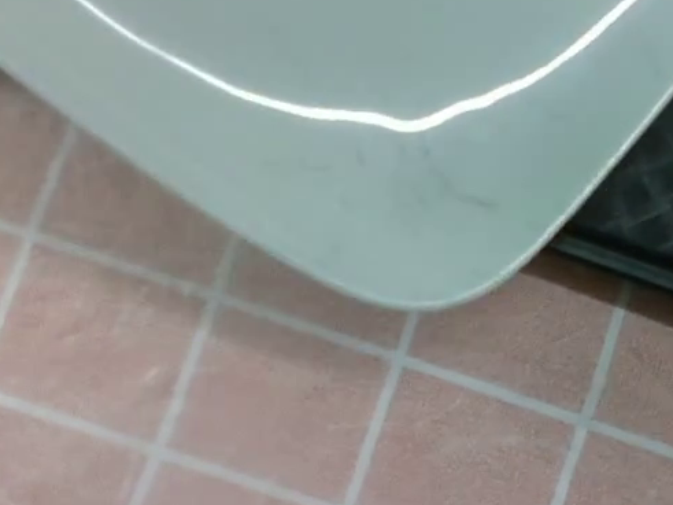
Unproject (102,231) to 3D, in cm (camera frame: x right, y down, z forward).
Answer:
(-5.9, -0.5, 32.7)

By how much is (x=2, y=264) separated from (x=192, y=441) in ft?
0.217

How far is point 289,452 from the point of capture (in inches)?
12.42

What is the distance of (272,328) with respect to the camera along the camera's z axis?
320 mm

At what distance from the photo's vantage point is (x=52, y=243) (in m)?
0.327

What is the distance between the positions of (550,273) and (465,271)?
0.028 metres

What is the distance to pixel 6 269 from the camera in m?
0.328

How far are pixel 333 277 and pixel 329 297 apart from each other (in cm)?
1.7

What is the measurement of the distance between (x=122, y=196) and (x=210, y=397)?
2.21 inches

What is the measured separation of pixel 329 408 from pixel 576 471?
6.4 cm

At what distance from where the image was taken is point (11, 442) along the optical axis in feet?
1.054

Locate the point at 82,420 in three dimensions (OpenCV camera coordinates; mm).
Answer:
(-62, 42, 321)

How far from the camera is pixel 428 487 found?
0.311m

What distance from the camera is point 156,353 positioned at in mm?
321

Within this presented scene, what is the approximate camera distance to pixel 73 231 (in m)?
0.327

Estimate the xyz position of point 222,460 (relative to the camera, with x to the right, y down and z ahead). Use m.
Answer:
(-0.028, 0.052, 0.317)

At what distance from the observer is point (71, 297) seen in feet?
1.067

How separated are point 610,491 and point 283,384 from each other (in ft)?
0.284
